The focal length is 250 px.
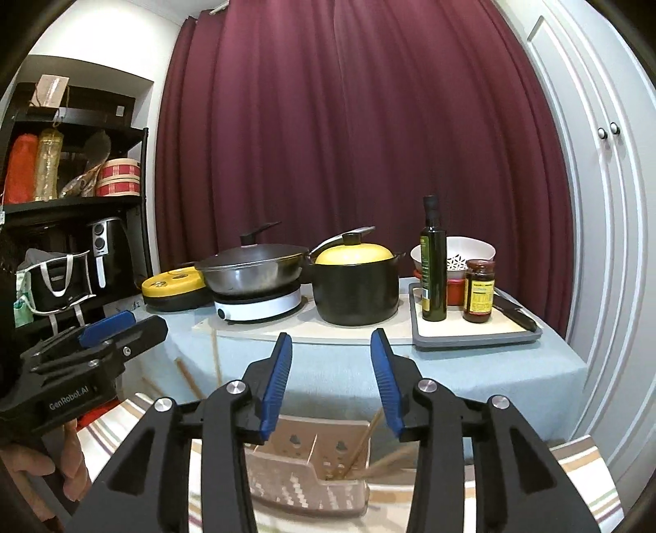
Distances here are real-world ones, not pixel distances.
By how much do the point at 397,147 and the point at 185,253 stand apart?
1069 millimetres

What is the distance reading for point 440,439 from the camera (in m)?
0.057

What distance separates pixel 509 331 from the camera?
0.404m

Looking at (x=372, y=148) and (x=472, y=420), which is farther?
(x=372, y=148)

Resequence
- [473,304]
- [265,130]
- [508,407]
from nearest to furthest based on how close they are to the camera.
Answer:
[508,407], [473,304], [265,130]

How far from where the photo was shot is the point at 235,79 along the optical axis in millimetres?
856

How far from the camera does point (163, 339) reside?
140 mm

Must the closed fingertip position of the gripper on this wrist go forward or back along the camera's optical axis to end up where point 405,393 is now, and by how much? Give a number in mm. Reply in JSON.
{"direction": "back", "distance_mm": 50}

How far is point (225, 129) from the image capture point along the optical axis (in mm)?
921

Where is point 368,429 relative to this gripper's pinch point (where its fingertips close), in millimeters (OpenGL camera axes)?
(40, -131, -109)

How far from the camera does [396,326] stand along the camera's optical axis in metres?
0.555

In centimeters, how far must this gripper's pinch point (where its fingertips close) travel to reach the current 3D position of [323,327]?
47.3

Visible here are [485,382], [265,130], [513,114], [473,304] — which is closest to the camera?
[485,382]

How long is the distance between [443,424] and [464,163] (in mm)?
908

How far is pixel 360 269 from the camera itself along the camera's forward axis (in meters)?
0.543

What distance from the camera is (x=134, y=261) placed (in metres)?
0.919

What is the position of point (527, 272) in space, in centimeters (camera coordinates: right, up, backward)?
(67.0, 1.7, -66.8)

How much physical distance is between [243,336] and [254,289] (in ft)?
0.389

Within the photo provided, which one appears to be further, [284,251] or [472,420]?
[284,251]

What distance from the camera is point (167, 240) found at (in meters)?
1.048

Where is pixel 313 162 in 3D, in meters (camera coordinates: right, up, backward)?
(-0.067, 0.442, -0.905)

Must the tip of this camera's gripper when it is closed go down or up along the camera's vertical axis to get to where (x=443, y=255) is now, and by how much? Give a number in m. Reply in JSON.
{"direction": "up", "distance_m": 0.081}

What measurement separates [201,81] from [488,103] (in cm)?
134.5

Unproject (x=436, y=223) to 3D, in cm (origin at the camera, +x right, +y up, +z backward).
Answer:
(22.2, 11.3, -48.8)

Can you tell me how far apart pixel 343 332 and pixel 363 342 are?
6.1 cm

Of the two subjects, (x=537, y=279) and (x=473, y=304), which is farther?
(x=537, y=279)

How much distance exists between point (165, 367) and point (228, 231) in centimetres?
64.7
